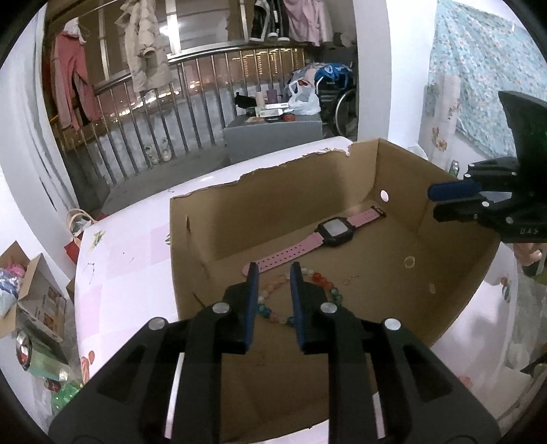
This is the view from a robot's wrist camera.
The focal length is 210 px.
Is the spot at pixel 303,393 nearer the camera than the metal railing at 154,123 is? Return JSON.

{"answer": true}

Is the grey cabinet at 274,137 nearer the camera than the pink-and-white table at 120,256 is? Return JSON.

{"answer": false}

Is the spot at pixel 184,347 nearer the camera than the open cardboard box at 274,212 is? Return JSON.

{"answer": true}

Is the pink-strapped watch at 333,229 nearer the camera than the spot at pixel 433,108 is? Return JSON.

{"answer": true}

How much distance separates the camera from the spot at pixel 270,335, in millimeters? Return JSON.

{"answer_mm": 192}

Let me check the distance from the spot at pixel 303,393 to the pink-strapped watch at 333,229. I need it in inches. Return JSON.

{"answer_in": 8.2}

